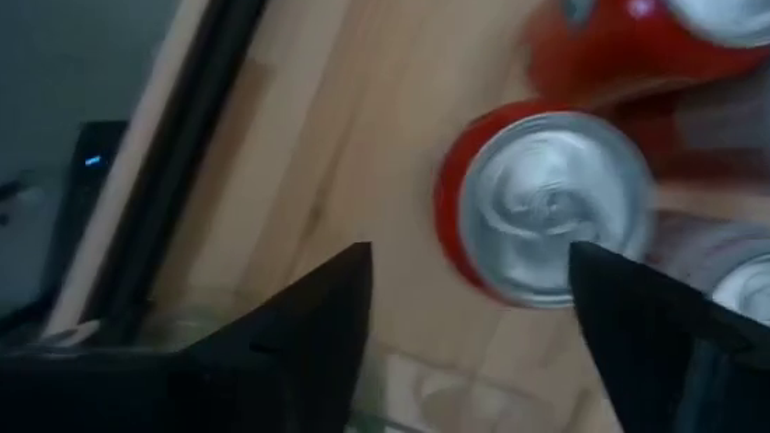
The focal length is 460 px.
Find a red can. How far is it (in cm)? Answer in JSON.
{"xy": [541, 206], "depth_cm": 12.2}
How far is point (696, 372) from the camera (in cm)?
6.3
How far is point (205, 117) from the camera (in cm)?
22.3
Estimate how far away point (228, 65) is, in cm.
22.6
